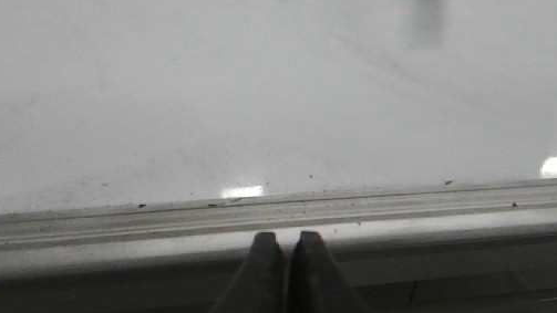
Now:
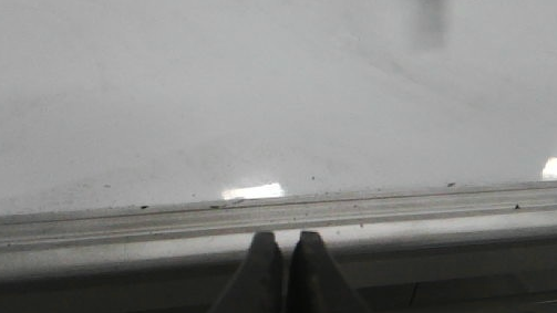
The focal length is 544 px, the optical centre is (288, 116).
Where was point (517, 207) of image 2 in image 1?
[514, 205]
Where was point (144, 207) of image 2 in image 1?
[142, 205]
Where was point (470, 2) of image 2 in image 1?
[467, 0]
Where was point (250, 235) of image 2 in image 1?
[249, 233]
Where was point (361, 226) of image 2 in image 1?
[359, 224]
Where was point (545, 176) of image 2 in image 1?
[543, 174]
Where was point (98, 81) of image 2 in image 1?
[96, 79]
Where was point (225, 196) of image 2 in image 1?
[223, 194]
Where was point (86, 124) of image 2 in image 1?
[85, 122]
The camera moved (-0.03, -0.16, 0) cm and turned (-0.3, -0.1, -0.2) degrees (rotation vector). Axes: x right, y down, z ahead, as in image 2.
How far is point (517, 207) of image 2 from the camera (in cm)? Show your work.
Same point in image 1: (514, 205)
Lens distortion: small
Corrected for the turn = (514, 205) rotated by (0.3, 0.1, 0.2) degrees = (515, 203)
Disparity in y = 203 - 207 = -4 px, too small to triangulate
Depth by eye ~ 21.9 cm
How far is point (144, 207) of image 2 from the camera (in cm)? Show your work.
Same point in image 1: (142, 205)
Lens distortion: small
Corrected for the turn = (142, 205) rotated by (0.3, 0.1, 0.2) degrees = (143, 202)
Disparity in y = 202 - 207 = -5 px, too small to triangulate
Depth by eye ~ 18.5 cm
